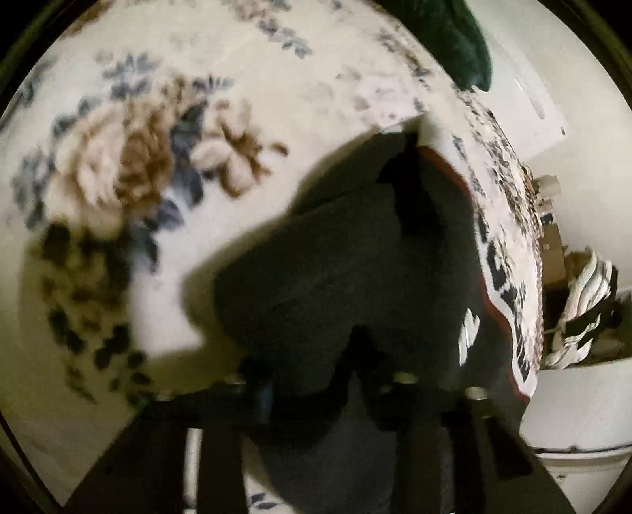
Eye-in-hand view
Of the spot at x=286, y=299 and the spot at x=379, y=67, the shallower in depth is the spot at x=286, y=299.
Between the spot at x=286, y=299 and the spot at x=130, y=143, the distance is 12.9 centimetres.
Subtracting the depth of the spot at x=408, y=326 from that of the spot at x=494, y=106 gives 77.2 centimetres.
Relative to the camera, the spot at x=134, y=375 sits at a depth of 8.6 centimetres.
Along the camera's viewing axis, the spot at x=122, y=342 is 8.7 centimetres out.
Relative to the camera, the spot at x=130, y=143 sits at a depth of 9.7 centimetres.
